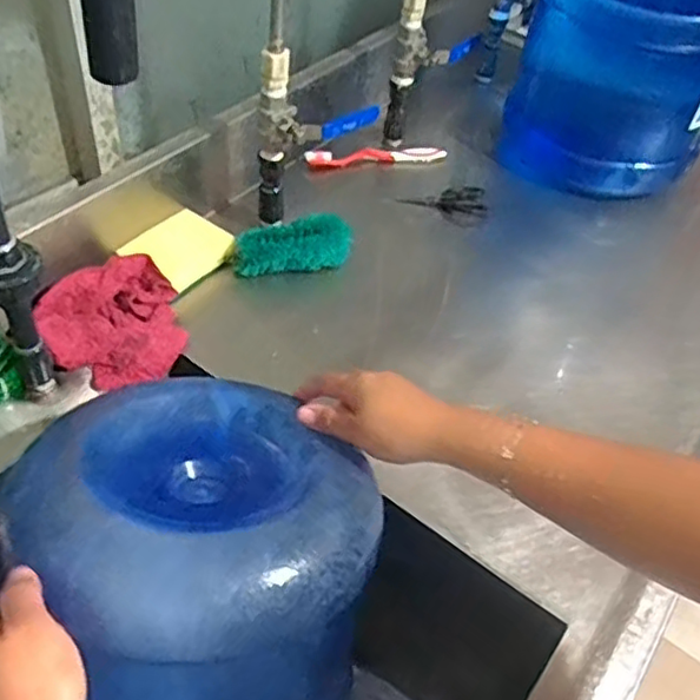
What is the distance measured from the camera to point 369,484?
51.9 cm

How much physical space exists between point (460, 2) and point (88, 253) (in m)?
0.749

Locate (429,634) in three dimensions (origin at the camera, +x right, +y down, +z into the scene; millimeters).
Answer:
(87, 310, 800)

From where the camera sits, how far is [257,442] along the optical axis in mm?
550

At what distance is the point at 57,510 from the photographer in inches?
16.98

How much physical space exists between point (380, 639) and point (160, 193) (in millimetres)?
553

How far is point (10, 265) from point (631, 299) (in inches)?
25.34

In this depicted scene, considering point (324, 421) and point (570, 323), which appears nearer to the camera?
point (324, 421)

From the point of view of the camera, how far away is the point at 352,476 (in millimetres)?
512

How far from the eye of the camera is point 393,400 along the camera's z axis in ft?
1.673

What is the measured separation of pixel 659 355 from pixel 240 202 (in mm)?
497

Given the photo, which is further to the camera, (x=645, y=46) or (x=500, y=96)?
(x=500, y=96)

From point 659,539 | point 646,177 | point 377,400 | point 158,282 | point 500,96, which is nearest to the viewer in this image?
point 659,539

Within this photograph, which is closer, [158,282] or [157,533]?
[157,533]

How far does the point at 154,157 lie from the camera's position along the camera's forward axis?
762 millimetres

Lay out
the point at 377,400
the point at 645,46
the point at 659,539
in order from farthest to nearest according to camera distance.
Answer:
the point at 645,46 → the point at 377,400 → the point at 659,539

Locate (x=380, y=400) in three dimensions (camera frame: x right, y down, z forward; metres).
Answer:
(0.021, 0.035, 0.512)

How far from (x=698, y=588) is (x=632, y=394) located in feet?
1.155

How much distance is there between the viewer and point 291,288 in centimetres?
77.2

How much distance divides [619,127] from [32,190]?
682 millimetres

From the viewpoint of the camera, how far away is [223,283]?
29.99 inches

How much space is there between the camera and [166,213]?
2.616 ft

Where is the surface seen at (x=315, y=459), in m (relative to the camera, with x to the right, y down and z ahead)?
(-0.024, 0.077, 0.516)
